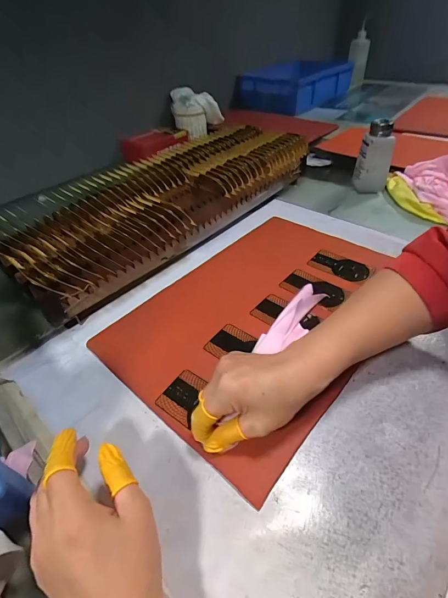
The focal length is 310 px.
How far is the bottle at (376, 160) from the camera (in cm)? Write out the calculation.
Opposite edges: (385, 119), (365, 193)
Physical span ≈ 14.9 cm
Span in pixels = sqrt((385 - 365)^2 + (193 - 119)^2) = 77 px
Depth = focal length * physical span / span in pixels = 310 * 14.9 / 77 = 60.0 cm
